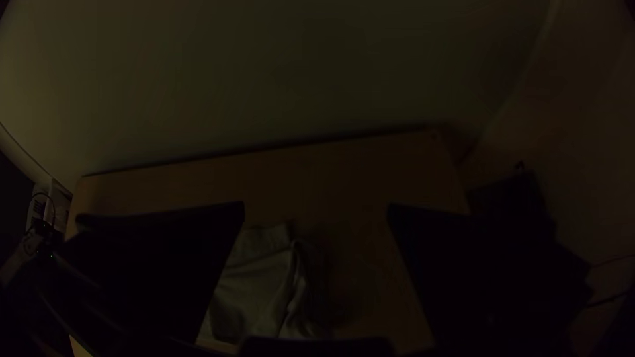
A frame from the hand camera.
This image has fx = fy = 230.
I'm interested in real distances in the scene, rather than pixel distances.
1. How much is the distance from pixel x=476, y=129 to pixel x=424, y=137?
approx. 27.4cm
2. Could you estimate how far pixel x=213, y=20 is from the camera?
approx. 25.1cm
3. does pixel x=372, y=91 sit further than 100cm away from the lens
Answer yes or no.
no
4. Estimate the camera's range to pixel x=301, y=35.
approx. 29.6cm
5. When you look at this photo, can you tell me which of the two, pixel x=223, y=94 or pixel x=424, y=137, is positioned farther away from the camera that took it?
pixel x=424, y=137
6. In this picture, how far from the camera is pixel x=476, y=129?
approx. 56.7cm
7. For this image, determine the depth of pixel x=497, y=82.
approx. 40.2cm
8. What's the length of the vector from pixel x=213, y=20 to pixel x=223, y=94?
approx. 14.4cm
